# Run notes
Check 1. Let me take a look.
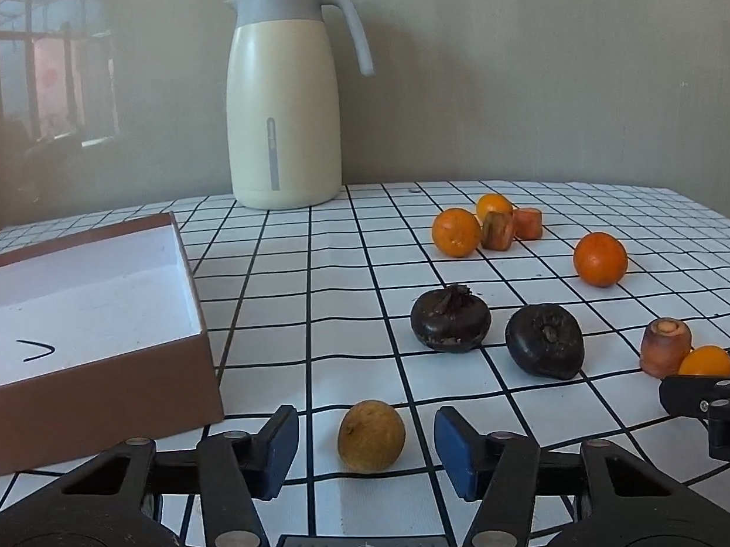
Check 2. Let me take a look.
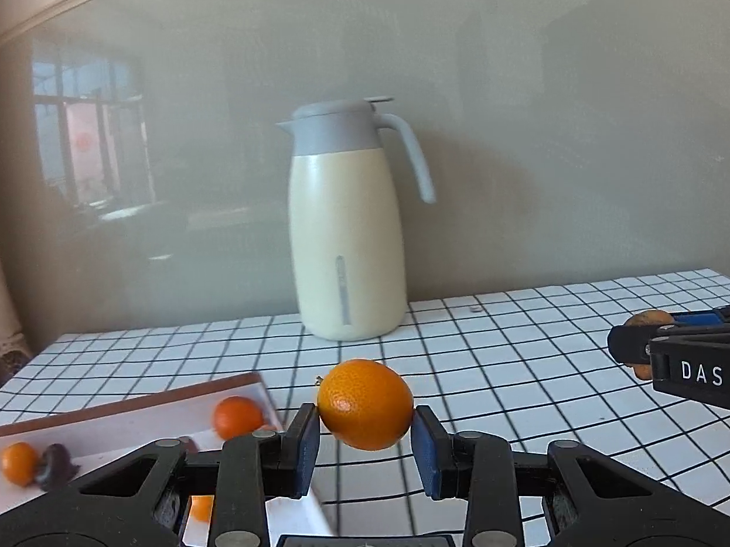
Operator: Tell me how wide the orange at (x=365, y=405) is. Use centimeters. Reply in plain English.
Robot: A grasp on the orange at (x=365, y=405) requires a jaw opening of about 3.1 cm.
